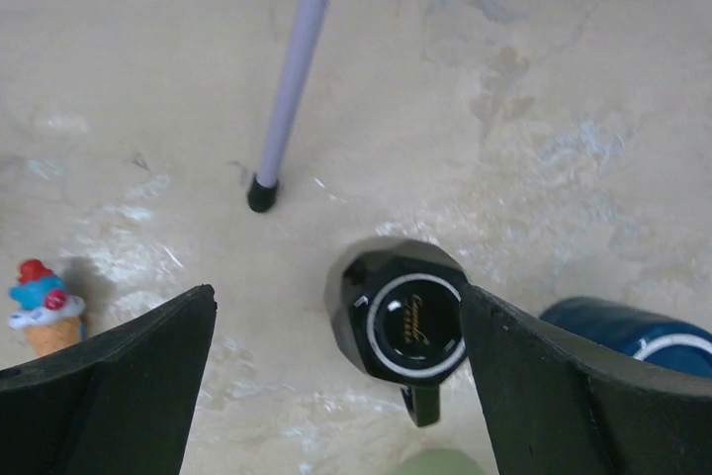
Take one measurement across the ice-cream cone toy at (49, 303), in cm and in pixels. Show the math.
Physical size ≈ 3.4 cm
Endpoints: (24, 329), (64, 289)
Size in the image = √((64 − 24)² + (329 − 289)²) = 57 px
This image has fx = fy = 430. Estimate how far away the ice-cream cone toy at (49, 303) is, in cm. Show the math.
Depth = focal length × physical size / size in the image = 430 × 3.4 / 57 = 25.6 cm
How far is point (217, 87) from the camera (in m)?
0.298
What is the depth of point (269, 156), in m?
0.253
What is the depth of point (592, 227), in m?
0.311
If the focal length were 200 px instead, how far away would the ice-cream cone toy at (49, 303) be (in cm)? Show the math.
Depth = focal length × physical size / size in the image = 200 × 3.4 / 57 = 11.9 cm
